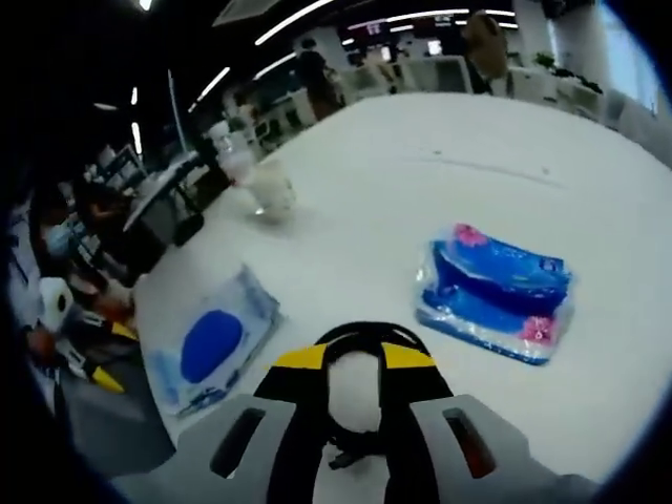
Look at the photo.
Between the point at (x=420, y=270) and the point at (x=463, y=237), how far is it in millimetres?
It's about 59 mm.
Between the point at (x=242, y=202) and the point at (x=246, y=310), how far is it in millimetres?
It's about 307 mm.
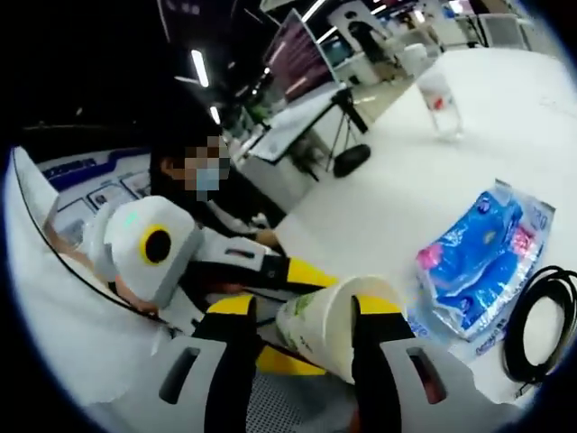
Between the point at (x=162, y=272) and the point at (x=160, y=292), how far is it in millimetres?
It's about 16 mm.
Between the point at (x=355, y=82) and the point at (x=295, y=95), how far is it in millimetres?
It's about 3950 mm.
